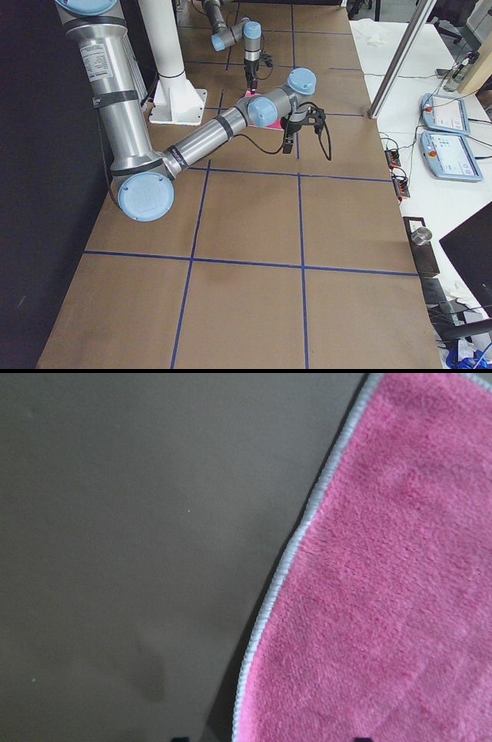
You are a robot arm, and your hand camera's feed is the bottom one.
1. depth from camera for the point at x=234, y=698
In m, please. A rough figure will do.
0.18 metres
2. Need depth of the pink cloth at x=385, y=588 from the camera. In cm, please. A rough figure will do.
19 centimetres
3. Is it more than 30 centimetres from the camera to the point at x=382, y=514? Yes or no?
no
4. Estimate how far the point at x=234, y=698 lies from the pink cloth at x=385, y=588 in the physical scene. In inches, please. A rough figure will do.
4 inches
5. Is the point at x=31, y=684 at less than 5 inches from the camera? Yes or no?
no
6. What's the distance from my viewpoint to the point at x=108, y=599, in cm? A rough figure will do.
17 centimetres
